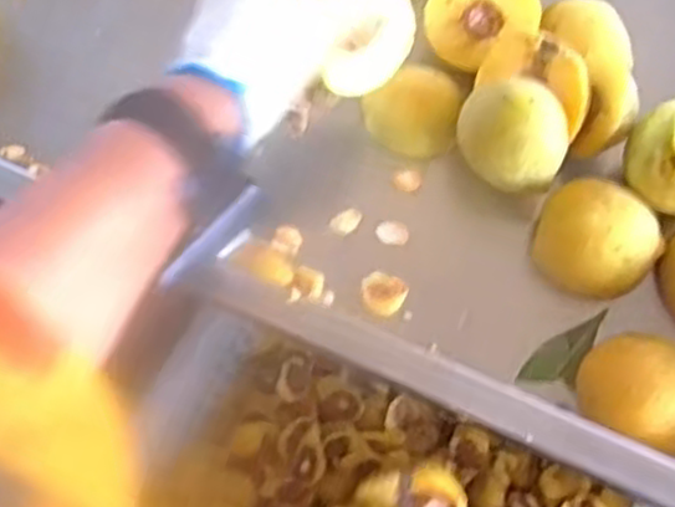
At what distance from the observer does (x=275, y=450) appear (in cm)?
66.1

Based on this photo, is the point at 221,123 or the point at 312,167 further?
the point at 312,167

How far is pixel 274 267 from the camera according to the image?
48.2 centimetres

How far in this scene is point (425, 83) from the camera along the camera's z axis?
49.8cm

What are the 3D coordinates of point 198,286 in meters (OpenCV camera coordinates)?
(-0.071, 0.016, 0.442)

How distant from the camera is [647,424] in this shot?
1.457ft

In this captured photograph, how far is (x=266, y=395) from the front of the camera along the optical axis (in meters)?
0.686

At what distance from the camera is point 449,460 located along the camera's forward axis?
69.3 centimetres

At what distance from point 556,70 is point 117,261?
0.271 meters

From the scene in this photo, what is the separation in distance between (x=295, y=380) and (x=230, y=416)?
60 mm

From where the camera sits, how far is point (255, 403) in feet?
2.235

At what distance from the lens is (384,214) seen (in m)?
0.513

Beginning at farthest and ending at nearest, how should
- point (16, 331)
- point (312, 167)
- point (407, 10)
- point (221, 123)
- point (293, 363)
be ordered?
point (293, 363)
point (312, 167)
point (407, 10)
point (221, 123)
point (16, 331)

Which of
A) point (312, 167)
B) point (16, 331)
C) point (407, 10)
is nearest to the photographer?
point (16, 331)

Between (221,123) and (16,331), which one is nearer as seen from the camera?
(16,331)

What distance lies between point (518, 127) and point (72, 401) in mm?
279

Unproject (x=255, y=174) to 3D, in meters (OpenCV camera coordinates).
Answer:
(-0.049, -0.047, 0.513)

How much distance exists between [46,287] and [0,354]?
1.29 inches

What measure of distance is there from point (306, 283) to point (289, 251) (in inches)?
0.91

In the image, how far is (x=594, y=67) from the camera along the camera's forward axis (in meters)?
0.499

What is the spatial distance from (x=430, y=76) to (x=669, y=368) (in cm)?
20.2

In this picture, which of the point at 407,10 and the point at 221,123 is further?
the point at 407,10

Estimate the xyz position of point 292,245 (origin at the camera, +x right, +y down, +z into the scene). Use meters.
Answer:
(-0.026, -0.005, 0.495)
